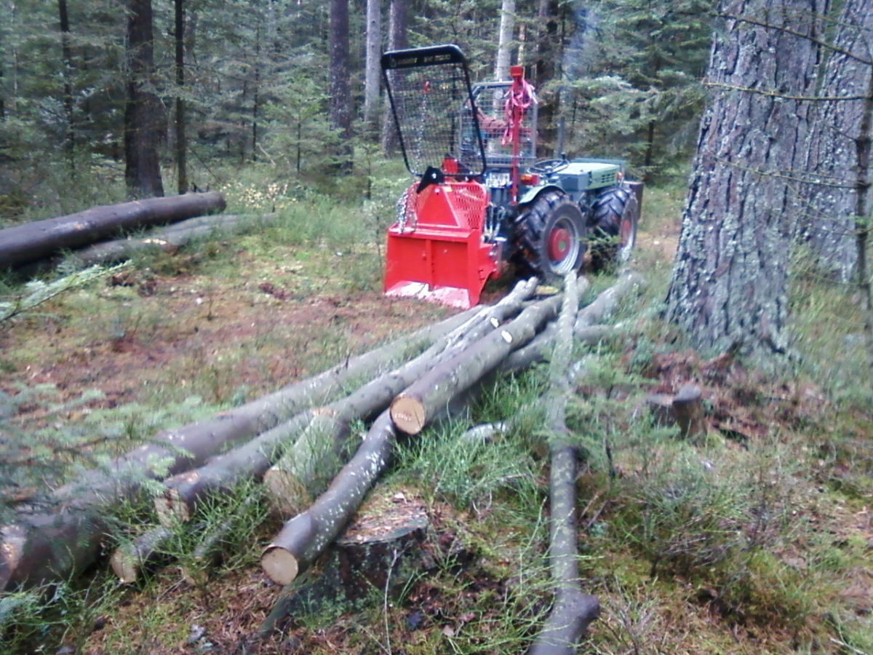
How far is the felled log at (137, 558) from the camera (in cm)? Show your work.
Edge pixels: (161, 526), (120, 580)
True size ~ 28.6 cm
Apparent size = sqrt((161 - 120)**2 + (580 - 526)**2) = 68 px
Focal length ~ 670 px
Distance from the camera = focal length * true size / apparent size = 670 * 28.6 / 68 = 281.8 cm
